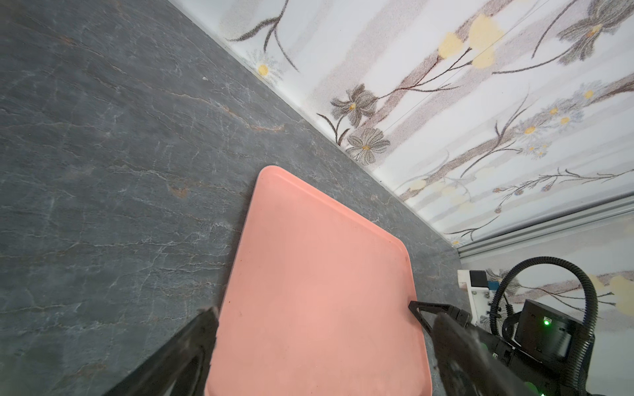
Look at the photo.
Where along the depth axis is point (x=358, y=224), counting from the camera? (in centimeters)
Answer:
43.7 centimeters
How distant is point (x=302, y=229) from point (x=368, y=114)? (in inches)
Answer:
12.2 inches
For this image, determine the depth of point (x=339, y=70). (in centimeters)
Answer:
44.4 centimeters
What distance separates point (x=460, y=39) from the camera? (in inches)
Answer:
15.5 inches
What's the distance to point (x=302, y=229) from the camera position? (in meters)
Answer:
0.332 meters
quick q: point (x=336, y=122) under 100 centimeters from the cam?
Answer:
Yep
